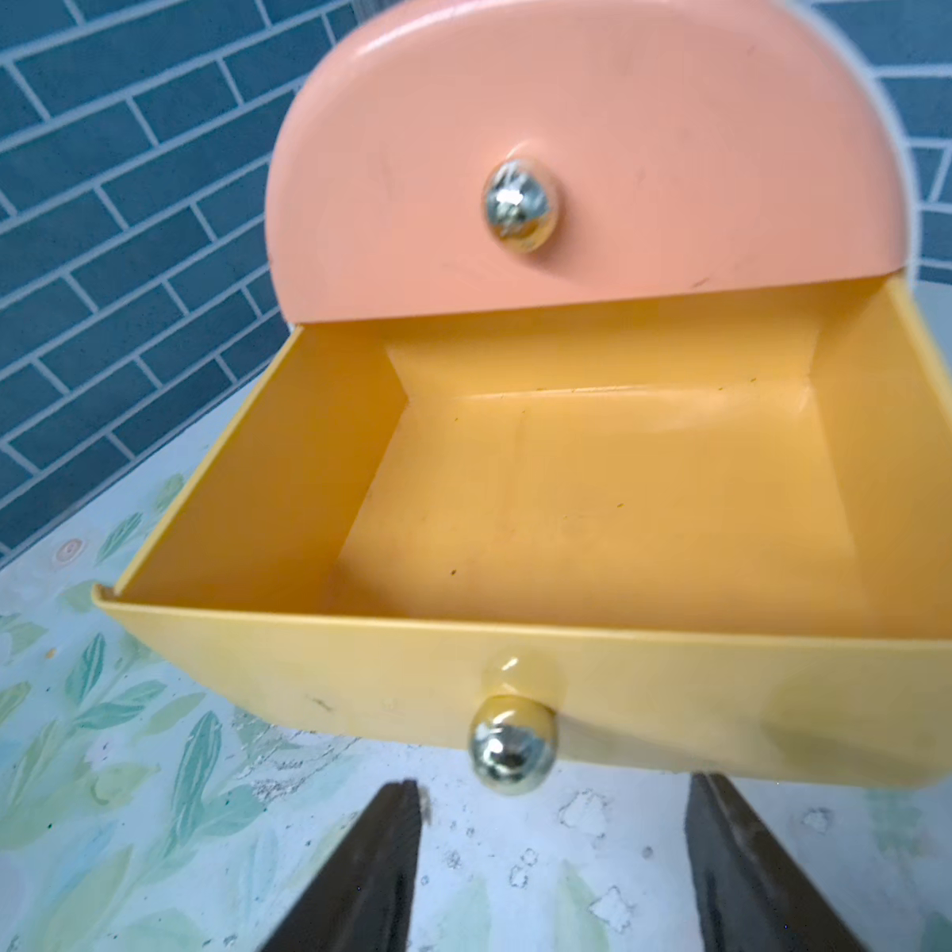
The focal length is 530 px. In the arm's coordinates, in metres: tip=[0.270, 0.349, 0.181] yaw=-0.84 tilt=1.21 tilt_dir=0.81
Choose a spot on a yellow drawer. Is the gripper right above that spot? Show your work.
Yellow drawer: at (596, 493)
Going straight down, the gripper lands at: (623, 927)
Offset right in the image ≈ 0.009 m, after correcting for the viewing angle (in raw pixels, the point is left of the landing spot)
Offset up in the image ≈ 0.124 m
Image right, in the arm's axes = (cos(yaw), sin(yaw)) = (cos(-0.84), sin(-0.84)) = (0.667, -0.745)
Image up, in the arm's axes = (-sin(yaw), cos(yaw)) = (0.745, 0.667)
Move = offset right · image right + offset up · image up = 0.009 · (0.667, -0.745) + 0.124 · (0.745, 0.667) = (0.098, 0.076) m
New position = tip + move = (0.270, 0.349) + (0.098, 0.076) = (0.368, 0.425) m
Length of the move = √(0.098² + 0.076²) = 0.124 m
Lined up (within 0.02 m)? 0.124 ≥ 0.02, so no
